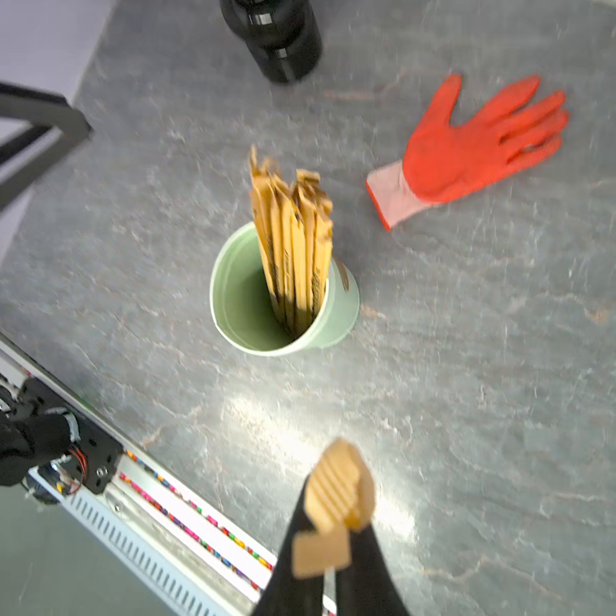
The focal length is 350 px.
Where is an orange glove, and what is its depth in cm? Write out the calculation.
Location: (458, 159)
Edge pixels: (440, 85), (486, 186)
Apparent span = sqrt((486 - 440)^2 + (186 - 85)^2) = 111 px
Real span ≈ 13.0 cm
Distance = focal length * real span / apparent span = 350 * 13.0 / 111 = 41.0 cm
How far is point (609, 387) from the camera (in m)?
0.351
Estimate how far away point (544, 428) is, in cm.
36.1
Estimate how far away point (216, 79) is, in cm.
49.7
